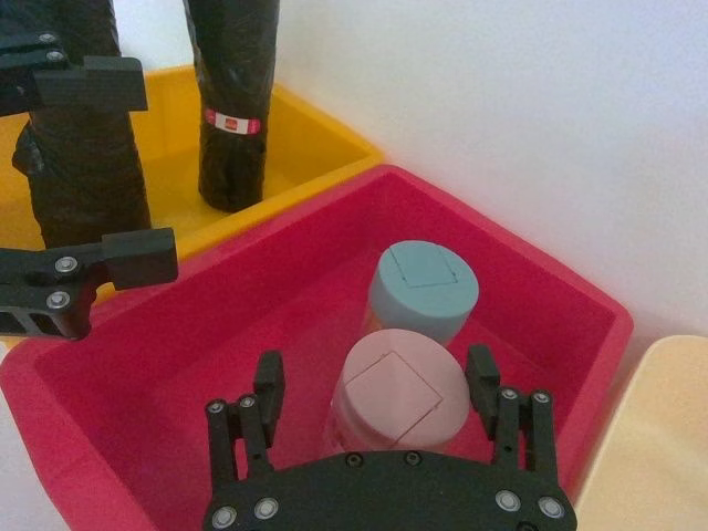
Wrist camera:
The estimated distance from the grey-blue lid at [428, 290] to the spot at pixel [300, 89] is 22 cm.
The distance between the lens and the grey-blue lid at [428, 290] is 20 cm.
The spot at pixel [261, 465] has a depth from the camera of 12 cm.
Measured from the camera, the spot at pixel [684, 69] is 20 cm away.
